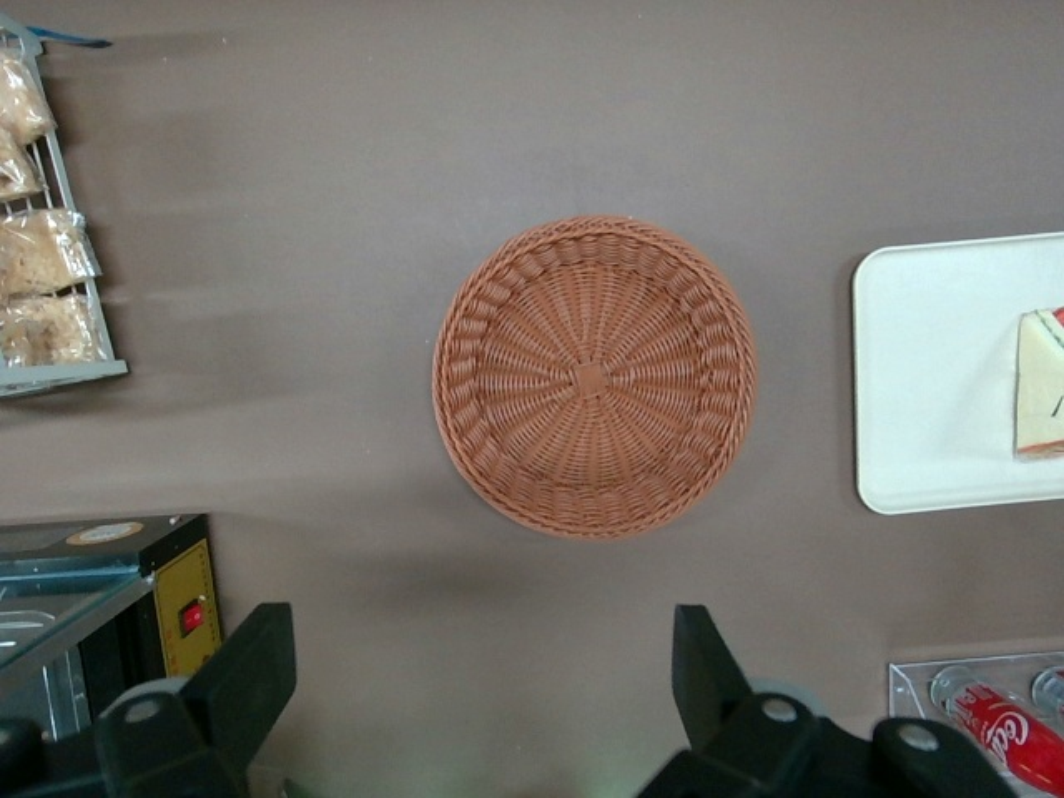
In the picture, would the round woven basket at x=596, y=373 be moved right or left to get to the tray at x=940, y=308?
right

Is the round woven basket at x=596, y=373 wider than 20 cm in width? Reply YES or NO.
YES

